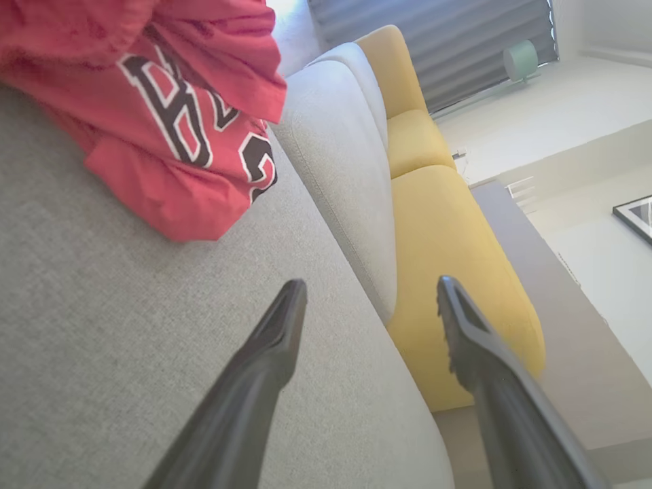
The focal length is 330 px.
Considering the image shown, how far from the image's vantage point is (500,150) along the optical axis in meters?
2.11

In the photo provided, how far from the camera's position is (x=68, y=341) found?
0.15 meters

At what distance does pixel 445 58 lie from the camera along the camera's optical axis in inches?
129.05

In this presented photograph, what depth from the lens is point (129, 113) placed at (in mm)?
158

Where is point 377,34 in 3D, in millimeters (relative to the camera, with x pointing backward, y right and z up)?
(-2579, 399, 1628)

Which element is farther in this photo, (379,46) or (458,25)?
(458,25)

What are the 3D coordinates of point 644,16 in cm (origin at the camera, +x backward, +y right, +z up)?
(-215.4, 237.5, 173.6)

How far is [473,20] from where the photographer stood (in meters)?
3.08

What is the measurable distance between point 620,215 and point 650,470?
1.27 metres

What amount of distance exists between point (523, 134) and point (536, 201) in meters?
0.56

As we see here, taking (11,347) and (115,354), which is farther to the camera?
(115,354)

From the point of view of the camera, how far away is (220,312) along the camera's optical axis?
8.79 inches

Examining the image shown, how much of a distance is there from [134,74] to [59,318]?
107 millimetres

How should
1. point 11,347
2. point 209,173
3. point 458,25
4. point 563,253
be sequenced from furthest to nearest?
1. point 458,25
2. point 563,253
3. point 209,173
4. point 11,347

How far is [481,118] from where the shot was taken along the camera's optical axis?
275.6 centimetres

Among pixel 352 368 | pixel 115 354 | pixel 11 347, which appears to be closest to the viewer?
pixel 11 347

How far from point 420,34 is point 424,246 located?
3.02 m

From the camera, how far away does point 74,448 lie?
13.7 centimetres

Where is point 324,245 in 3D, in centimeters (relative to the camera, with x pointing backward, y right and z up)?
(-42.9, 0.0, -0.2)

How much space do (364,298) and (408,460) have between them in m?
0.23

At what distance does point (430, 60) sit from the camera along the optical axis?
3311 mm

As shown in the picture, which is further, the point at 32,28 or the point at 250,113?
the point at 250,113

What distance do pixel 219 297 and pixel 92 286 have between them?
7.6 cm
